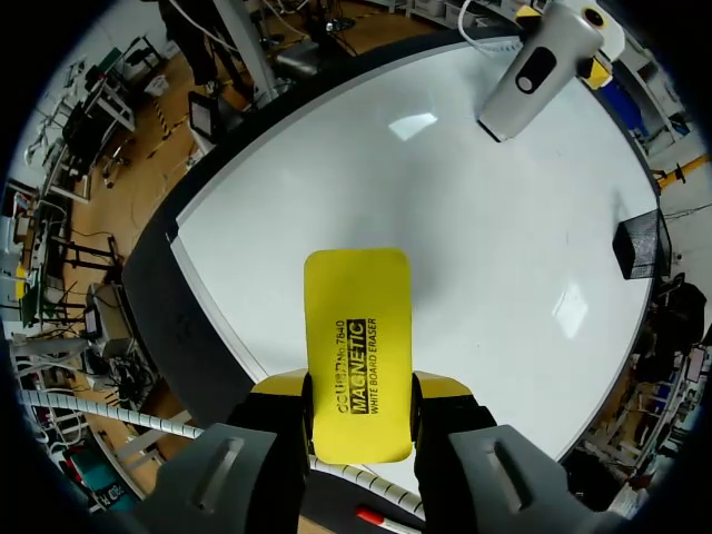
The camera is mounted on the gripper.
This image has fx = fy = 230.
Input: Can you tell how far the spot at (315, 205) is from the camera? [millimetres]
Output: Approx. 202 millimetres
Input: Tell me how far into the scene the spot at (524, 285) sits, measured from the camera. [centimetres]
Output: Approx. 19 centimetres
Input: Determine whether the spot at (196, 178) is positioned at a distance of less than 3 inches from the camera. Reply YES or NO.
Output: NO
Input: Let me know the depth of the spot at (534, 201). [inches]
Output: Approx. 8 inches
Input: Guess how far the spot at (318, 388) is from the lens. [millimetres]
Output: Approx. 88 millimetres
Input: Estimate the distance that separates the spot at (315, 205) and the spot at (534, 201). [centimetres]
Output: Approx. 23 centimetres
